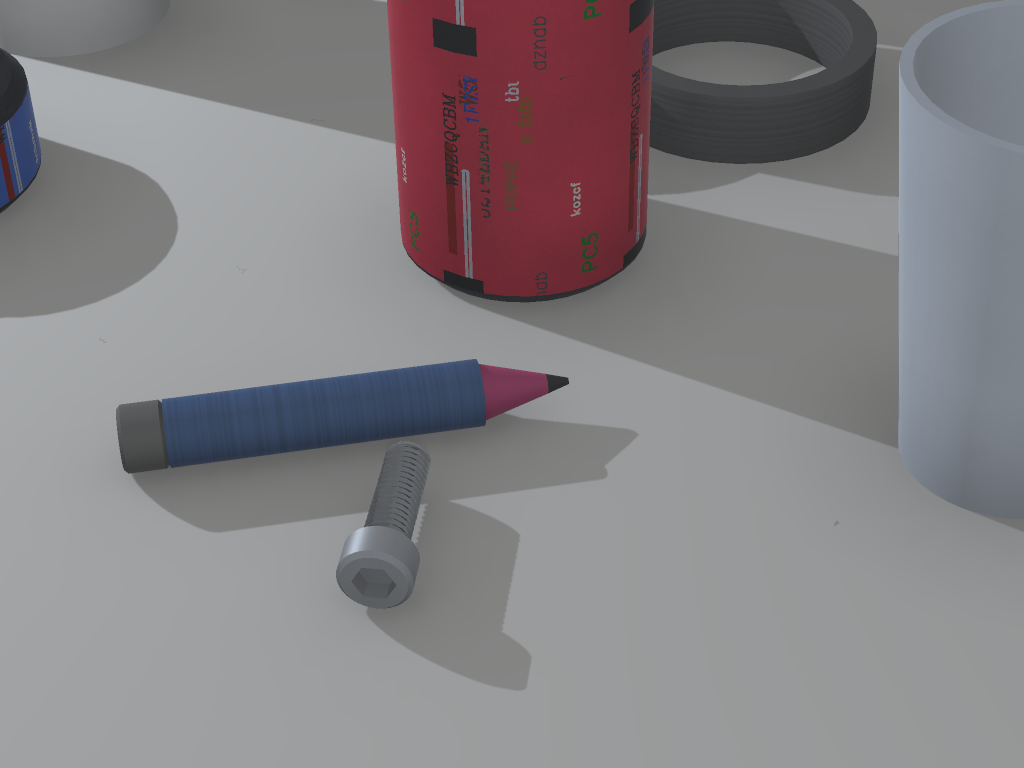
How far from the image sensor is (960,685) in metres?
0.427

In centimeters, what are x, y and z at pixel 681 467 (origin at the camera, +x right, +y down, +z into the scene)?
(4.4, 2.2, 48.9)

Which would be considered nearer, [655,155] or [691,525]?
[691,525]

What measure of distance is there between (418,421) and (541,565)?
0.182 feet

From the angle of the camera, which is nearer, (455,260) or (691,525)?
(691,525)

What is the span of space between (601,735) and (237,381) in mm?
161

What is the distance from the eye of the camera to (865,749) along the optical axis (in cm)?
41.3

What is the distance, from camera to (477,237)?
0.532 m

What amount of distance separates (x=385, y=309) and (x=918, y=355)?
0.531ft

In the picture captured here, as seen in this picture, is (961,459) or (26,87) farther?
(26,87)

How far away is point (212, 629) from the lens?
0.445m

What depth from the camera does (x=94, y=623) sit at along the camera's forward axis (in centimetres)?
44.7

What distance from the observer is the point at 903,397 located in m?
0.476

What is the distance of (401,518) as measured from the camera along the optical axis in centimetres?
45.4

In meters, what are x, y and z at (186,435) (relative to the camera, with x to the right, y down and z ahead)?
(-0.083, 0.013, 0.480)

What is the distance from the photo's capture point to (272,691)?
42.9 cm

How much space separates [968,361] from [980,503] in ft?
0.148
